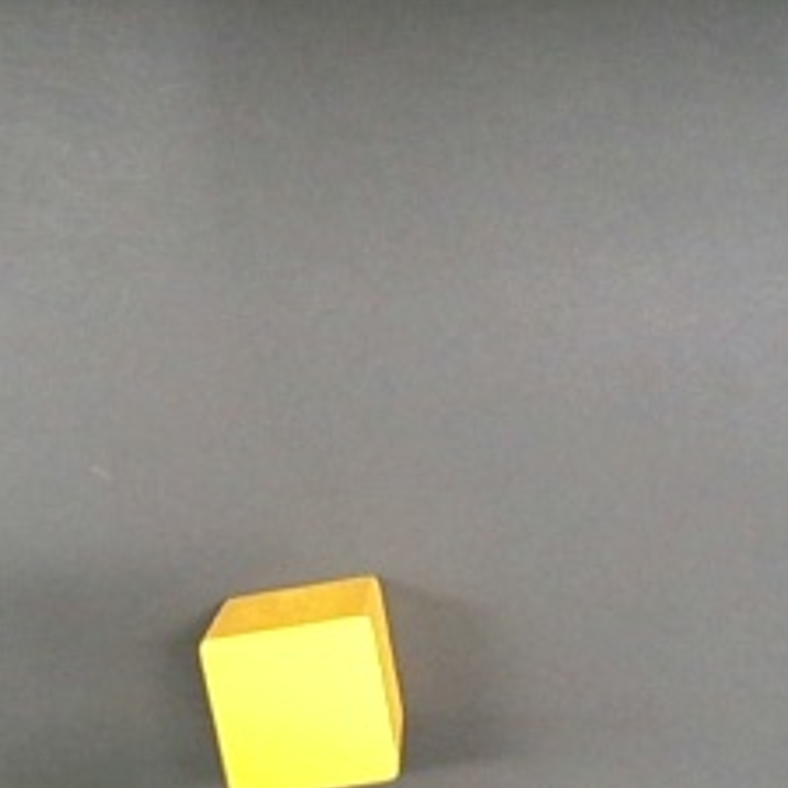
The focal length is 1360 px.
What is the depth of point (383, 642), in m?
0.411
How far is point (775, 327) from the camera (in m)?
0.416
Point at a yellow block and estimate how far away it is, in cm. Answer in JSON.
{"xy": [299, 663], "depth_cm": 38.2}
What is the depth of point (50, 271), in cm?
41.7
